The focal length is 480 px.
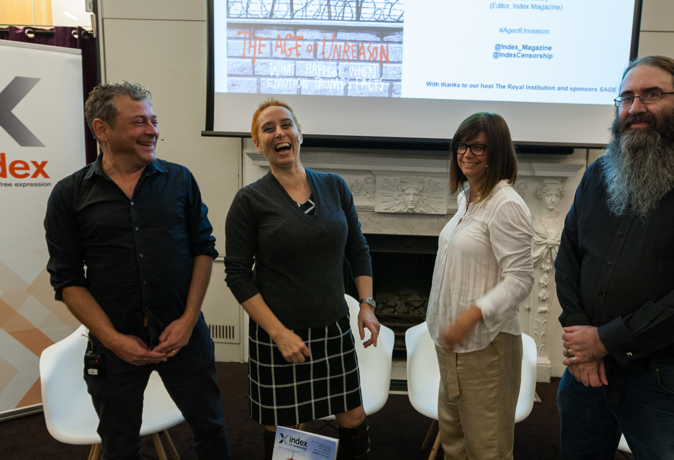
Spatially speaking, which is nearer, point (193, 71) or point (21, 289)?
point (21, 289)

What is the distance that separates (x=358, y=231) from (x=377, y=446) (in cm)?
118

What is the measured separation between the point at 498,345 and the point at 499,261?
0.87 feet

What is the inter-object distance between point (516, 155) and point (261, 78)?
161 cm

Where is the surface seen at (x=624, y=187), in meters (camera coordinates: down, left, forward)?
(-0.11, -0.75, 1.19)

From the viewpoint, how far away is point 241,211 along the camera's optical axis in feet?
4.98

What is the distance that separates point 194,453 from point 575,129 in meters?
2.64

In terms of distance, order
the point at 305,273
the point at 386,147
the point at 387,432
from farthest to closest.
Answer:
1. the point at 386,147
2. the point at 387,432
3. the point at 305,273

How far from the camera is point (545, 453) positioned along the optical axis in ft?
7.22

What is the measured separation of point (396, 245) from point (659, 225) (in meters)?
2.05

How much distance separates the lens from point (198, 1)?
3019mm

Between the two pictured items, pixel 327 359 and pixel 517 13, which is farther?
pixel 517 13

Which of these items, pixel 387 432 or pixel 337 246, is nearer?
pixel 337 246

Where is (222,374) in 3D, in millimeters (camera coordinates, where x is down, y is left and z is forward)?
(922, 712, 3127)

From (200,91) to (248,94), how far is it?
0.40m

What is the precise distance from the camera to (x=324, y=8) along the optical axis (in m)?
2.72

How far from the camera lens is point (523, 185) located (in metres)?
2.86

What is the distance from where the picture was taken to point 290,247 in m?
1.52

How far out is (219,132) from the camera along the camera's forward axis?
288 cm

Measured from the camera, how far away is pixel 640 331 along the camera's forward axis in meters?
1.08

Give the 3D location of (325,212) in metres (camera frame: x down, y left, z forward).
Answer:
(-0.06, 0.03, 1.57)

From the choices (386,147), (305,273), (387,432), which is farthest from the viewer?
(386,147)

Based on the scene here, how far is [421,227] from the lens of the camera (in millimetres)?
3012
